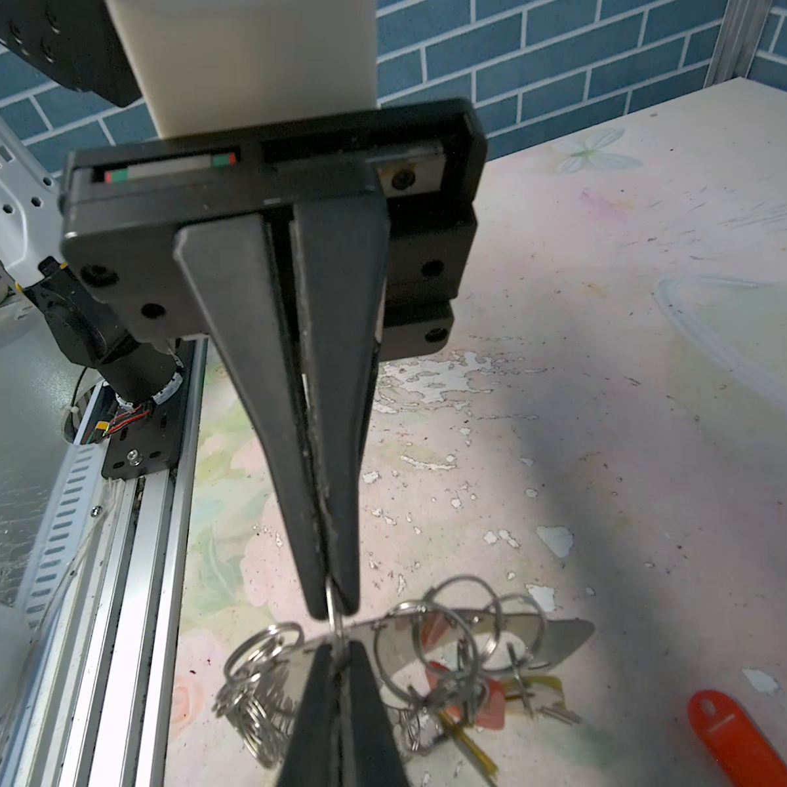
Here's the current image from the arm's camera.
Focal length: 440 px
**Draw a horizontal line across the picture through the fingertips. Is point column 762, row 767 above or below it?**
Below.

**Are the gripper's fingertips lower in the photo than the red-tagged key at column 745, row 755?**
No.

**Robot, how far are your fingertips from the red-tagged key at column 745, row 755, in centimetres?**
About 21.5 centimetres.

